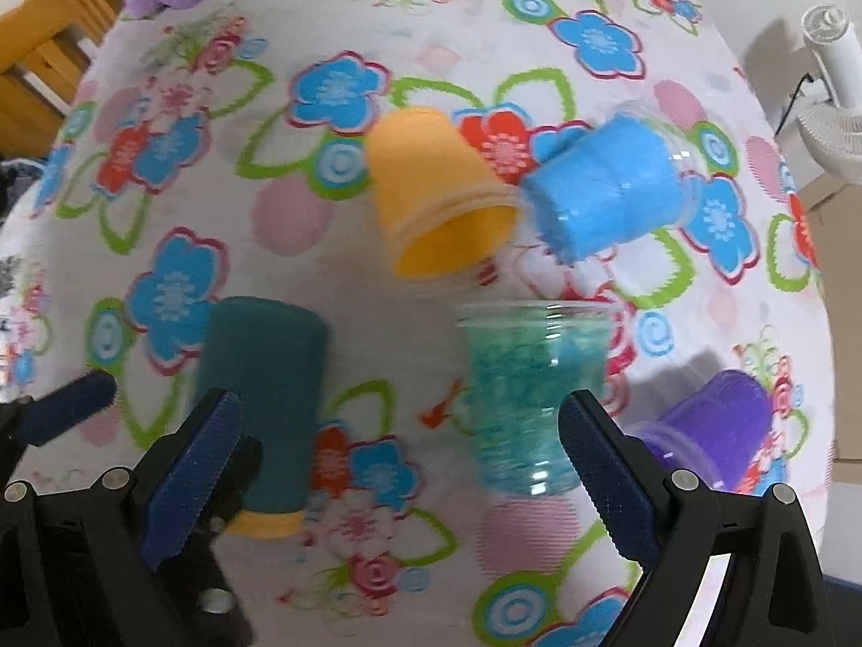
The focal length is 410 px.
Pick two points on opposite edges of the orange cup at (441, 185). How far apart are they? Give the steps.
Physical size ~ 9.0 cm
Opposite edges: (419, 107), (465, 270)
Size in the image = sqrt((465 - 419)**2 + (270 - 107)**2) = 169 px
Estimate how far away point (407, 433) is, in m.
0.202
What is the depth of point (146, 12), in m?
0.330
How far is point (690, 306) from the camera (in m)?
0.204
